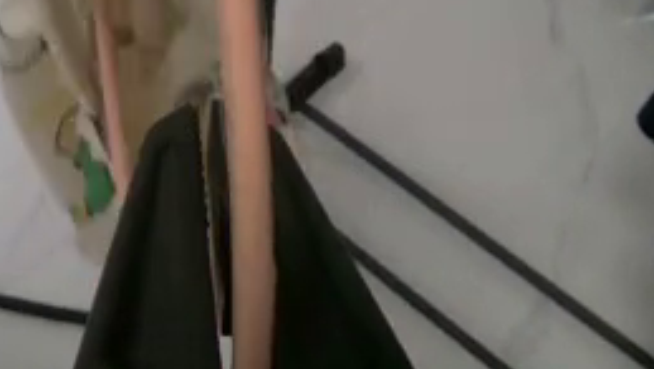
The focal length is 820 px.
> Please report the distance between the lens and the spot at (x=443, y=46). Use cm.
around 145.8 cm
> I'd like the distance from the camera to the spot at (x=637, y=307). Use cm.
around 125.9 cm
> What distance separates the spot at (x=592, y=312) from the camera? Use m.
around 1.242 m
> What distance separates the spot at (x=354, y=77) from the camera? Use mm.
around 1407 mm
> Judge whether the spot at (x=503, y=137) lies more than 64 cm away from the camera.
yep
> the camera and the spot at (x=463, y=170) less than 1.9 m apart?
yep
